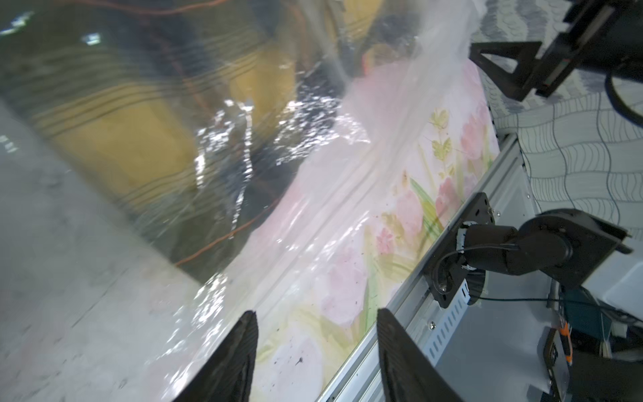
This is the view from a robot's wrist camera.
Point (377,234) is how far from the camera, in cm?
27.2 cm
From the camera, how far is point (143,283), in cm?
15.5 cm
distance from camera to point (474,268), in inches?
13.4 in
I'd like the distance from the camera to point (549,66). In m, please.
0.218 m
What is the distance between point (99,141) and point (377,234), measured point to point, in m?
0.259 m
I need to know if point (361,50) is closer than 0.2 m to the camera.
No
